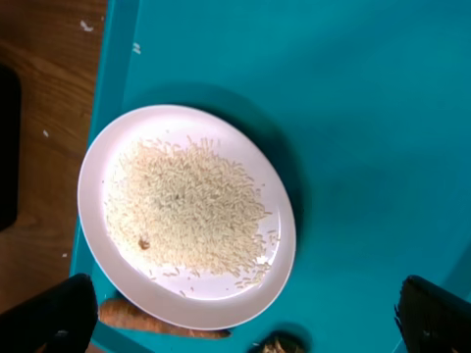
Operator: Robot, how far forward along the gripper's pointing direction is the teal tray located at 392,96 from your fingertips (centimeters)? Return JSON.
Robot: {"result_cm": 13.3}
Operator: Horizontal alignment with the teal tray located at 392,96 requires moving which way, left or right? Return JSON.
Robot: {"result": "right"}
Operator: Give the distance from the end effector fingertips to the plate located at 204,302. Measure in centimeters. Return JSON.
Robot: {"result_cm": 20.7}
